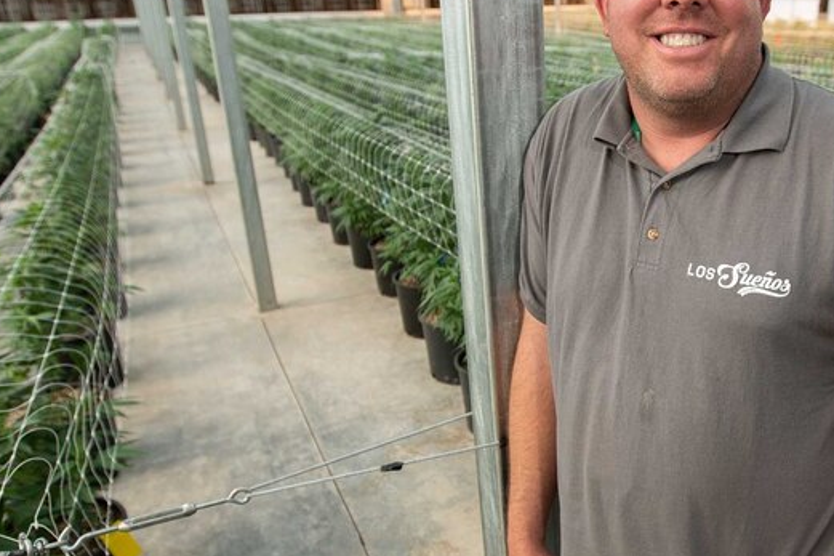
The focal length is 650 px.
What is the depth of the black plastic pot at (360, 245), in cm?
457.0
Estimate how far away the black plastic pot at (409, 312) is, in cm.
362.1
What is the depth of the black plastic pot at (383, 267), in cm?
417.6
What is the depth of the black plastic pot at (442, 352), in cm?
322.3
